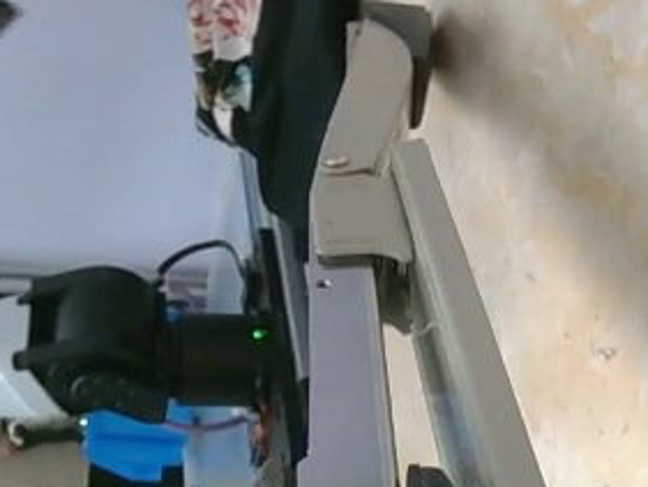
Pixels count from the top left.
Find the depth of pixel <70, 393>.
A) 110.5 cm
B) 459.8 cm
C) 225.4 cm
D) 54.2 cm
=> D
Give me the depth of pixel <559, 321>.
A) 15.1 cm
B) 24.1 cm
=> B
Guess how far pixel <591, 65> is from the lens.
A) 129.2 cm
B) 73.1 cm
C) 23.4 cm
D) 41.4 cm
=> C
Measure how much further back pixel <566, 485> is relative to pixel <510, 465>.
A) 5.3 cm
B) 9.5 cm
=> B
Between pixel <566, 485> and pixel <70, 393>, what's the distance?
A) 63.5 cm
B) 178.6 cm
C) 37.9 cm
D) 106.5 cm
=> C
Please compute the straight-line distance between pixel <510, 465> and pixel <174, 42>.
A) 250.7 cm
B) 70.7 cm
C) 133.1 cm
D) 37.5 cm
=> B
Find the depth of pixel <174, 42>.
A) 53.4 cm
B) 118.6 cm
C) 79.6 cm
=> C
